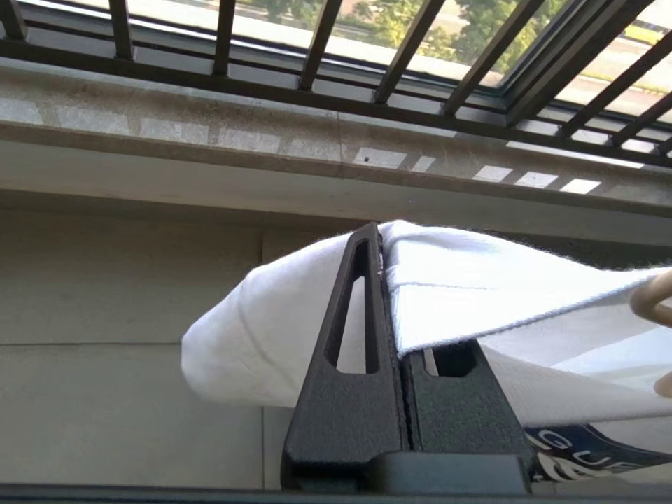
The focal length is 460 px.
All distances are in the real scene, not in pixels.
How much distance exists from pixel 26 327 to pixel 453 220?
863 millimetres

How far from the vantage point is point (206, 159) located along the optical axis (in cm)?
73.9

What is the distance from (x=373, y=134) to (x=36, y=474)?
0.788 meters

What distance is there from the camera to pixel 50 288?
2.745 ft

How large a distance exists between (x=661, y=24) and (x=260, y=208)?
784 mm

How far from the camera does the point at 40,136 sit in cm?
66.2

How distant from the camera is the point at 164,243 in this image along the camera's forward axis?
93.7 cm

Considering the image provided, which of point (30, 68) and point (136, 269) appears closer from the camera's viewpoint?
point (30, 68)

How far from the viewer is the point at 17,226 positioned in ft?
2.831

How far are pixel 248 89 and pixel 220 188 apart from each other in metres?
0.192

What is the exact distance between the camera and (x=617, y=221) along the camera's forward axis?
1.096 m

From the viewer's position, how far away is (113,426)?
0.771m

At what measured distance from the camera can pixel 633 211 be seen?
103.0cm

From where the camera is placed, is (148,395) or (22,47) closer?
(22,47)

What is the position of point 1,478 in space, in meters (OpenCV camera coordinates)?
(-0.506, 0.343, 0.686)

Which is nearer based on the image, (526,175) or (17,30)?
(17,30)

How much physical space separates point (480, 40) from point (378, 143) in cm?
24.6

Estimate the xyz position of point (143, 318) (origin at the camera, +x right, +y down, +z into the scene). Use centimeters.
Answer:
(-36.3, 12.5, 86.3)

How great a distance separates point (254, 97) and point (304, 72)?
0.091 m

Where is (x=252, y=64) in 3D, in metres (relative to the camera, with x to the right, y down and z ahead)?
(-0.135, -0.302, 0.736)

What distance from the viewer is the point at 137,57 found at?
677mm
